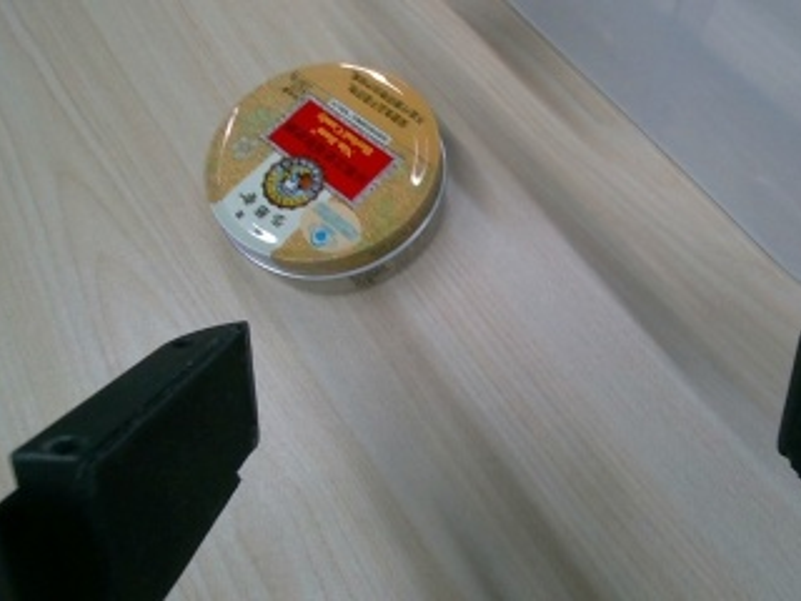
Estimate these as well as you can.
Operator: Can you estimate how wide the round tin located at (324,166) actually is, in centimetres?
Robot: about 7.0 centimetres
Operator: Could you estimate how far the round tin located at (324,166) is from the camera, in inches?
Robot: about 6.2 inches
